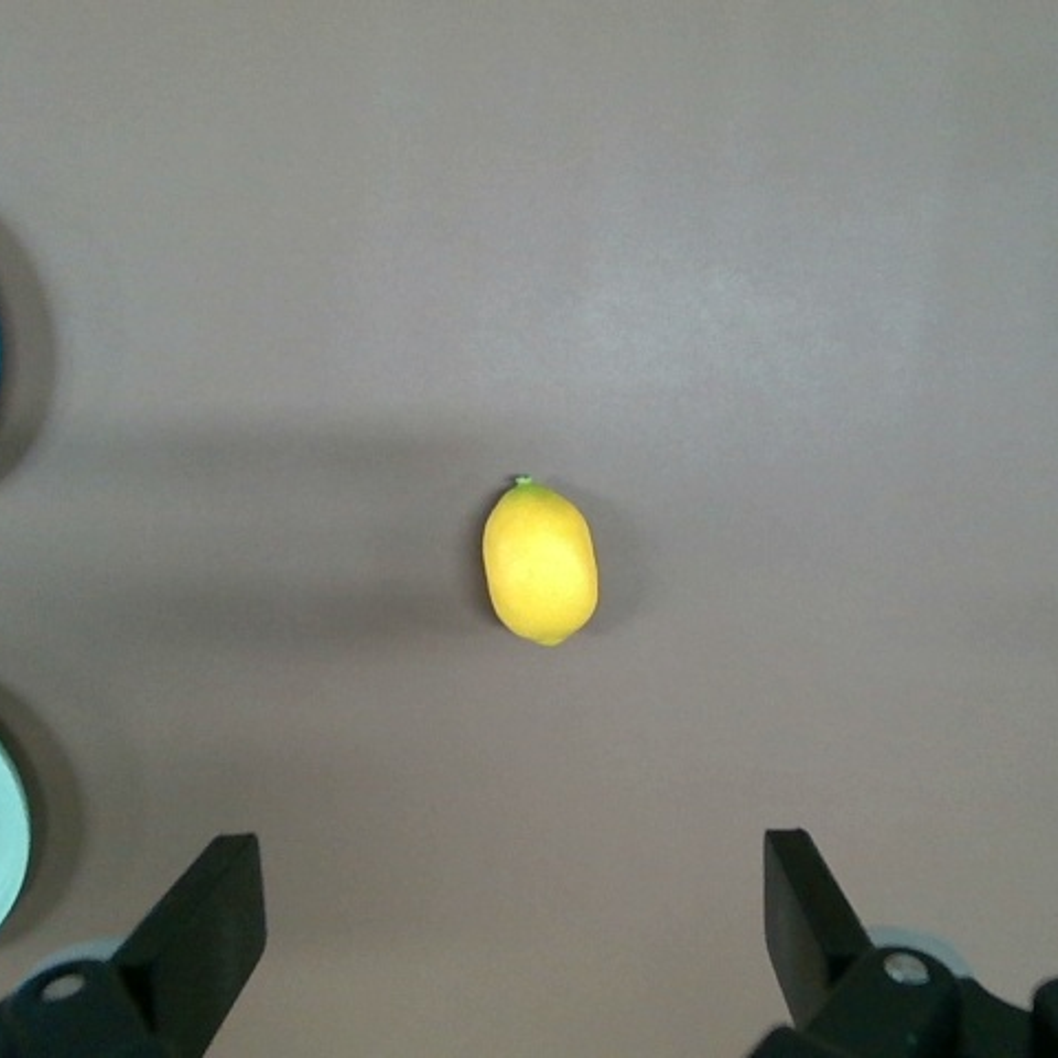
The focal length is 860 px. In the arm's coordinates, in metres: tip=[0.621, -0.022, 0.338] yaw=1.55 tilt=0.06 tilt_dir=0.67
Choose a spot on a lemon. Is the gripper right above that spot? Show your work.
Lemon: pixel (538, 556)
Spot straight below the gripper: (525, 562)
Offset right in the picture ≈ 0.007 m
Offset up in the picture ≈ 0.003 m
Picture right, in the arm's axes = (cos(yaw), sin(yaw)) = (cos(1.55), sin(1.55)) = (0.021, 1.000)
Picture up, in the arm's axes = (-sin(yaw), cos(yaw)) = (-1.000, 0.021)
Move = offset right × picture right + offset up × picture up = 0.007 × (0.021, 1.000) + 0.003 × (-1.000, 0.021) = (-0.003, 0.007) m
Goal = tip + move = (0.621, -0.022) + (-0.003, 0.007) = (0.618, -0.015) m
Length of the move = √((-0.003)² + 0.007²) = 0.008 m
Lined up (within 0.02 m)? 0.008 < 0.02, so yes
